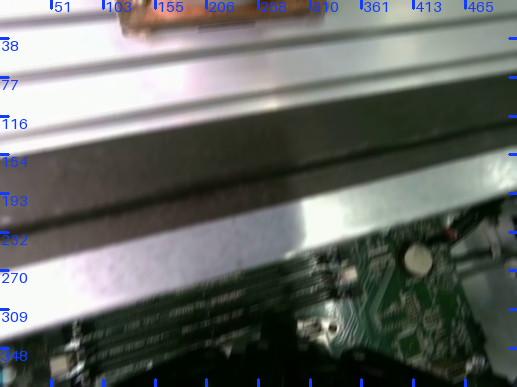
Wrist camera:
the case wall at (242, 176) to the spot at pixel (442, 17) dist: 13.0 inches
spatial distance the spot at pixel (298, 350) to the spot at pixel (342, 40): 9.4 inches
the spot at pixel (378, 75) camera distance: 10.0 inches
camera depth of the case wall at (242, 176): 1.5 inches
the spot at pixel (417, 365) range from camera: 7.6 inches
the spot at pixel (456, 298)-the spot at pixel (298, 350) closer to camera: The spot at pixel (298, 350)
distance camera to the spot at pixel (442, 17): 10.9 inches
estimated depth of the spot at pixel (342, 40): 10.1 inches
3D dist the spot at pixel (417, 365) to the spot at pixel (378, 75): 8.3 inches
